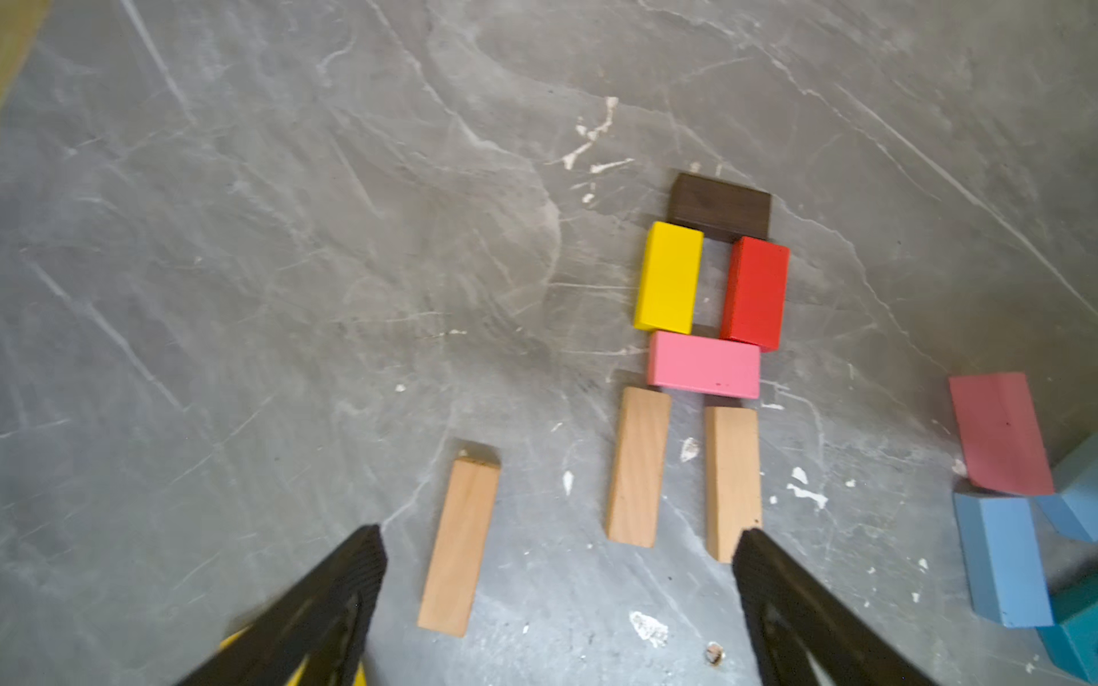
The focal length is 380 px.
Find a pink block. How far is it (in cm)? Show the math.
Location: (703, 363)
Opposite edges: (649, 357), (759, 373)
Span in the image = sqrt((759 - 649)^2 + (373 - 357)^2) = 111 px
Actual span ≈ 6.4 cm
Distance = focal length * actual span / span in the image = 380 * 6.4 / 111 = 21.9 cm
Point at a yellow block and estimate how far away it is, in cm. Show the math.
Location: (668, 276)
Opposite edges: (661, 330), (676, 225)
Span in the image = sqrt((676 - 661)^2 + (330 - 225)^2) = 106 px
Actual span ≈ 6.1 cm
Distance = focal length * actual span / span in the image = 380 * 6.1 / 106 = 21.9 cm
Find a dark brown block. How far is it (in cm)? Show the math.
Location: (719, 207)
Opposite edges: (668, 197), (769, 223)
Span in the image = sqrt((769 - 668)^2 + (223 - 197)^2) = 104 px
Actual span ≈ 6.3 cm
Distance = focal length * actual span / span in the image = 380 * 6.3 / 104 = 23.0 cm
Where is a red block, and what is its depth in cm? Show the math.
Location: (755, 291)
Opposite edges: (749, 343), (763, 240)
Span in the image = sqrt((763 - 749)^2 + (343 - 240)^2) = 104 px
Actual span ≈ 6.0 cm
Distance = focal length * actual span / span in the image = 380 * 6.0 / 104 = 21.9 cm
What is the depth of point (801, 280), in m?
0.245
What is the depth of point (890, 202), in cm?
25.9
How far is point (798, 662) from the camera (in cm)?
7.9
